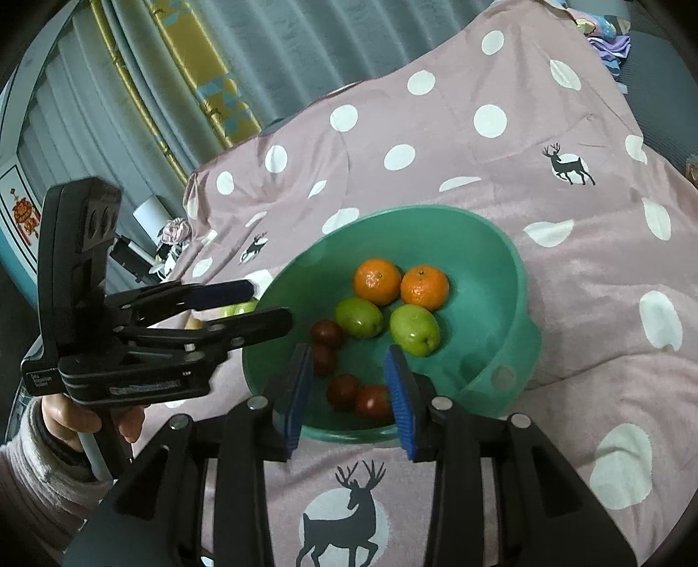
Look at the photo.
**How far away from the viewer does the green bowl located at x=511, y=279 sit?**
14.6 cm

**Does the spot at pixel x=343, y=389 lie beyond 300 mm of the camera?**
No

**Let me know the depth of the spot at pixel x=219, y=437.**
6.3 cm

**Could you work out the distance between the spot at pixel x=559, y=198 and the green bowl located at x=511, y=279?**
23.6 cm

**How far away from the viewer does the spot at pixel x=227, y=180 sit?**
67.5 cm

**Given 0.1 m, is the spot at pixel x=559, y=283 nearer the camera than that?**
No

